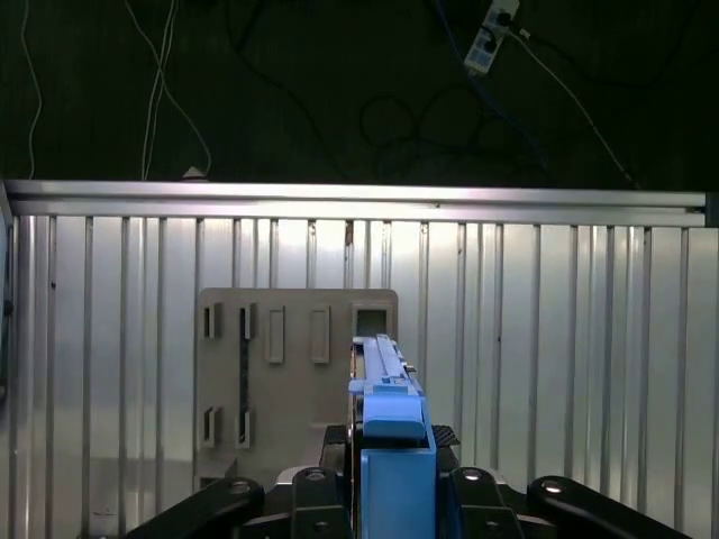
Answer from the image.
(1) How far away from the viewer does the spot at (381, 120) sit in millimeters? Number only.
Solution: 1314
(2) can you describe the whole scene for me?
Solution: A black gripper holds a blue part above a ribbed silver metal surface, with a flat grey plate with slots and raised bits lying on it. Beyond the edge of the metal is a dark area with loose cables and a white power strip.
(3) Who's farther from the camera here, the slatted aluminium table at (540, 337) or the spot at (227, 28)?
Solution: spot at (227, 28)
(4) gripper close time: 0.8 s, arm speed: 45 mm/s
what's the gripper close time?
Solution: The gripper close time is 0.8 s.
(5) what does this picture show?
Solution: A gripper's view of a blue part held over a grooved metal surface with a grey slotted plate on it, and cables in the dark area beyond.
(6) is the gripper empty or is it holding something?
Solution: It's holding a blue part between its jaws.
